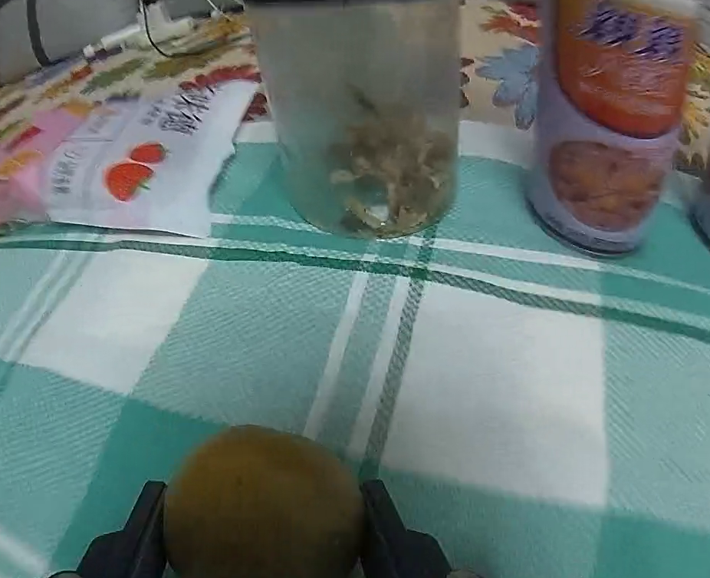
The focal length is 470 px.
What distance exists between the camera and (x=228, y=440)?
4.02 inches

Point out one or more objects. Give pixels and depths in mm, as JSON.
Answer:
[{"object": "brown-green round fruit", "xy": [264, 530], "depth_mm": 91}]

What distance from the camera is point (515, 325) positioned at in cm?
17.1

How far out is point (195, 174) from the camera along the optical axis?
0.237m

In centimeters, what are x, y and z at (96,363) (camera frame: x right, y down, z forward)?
(-10.9, 2.9, 17.7)

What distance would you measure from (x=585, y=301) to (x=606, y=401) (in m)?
0.045

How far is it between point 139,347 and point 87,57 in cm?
109.5

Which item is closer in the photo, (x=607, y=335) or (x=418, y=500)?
(x=418, y=500)

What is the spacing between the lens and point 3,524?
0.413 feet

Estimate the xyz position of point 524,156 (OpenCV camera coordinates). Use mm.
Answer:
(96, -76, 248)

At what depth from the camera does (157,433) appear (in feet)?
0.497

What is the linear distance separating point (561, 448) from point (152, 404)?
14.6 cm

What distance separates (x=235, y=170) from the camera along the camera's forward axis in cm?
26.2

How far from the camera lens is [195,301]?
0.638 ft

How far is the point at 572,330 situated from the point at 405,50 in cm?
11.8

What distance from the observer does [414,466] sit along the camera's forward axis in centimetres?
13.7

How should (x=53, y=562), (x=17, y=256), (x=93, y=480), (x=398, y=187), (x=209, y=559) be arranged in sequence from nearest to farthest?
(x=209, y=559), (x=53, y=562), (x=93, y=480), (x=398, y=187), (x=17, y=256)

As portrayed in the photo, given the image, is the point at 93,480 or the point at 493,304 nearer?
the point at 93,480
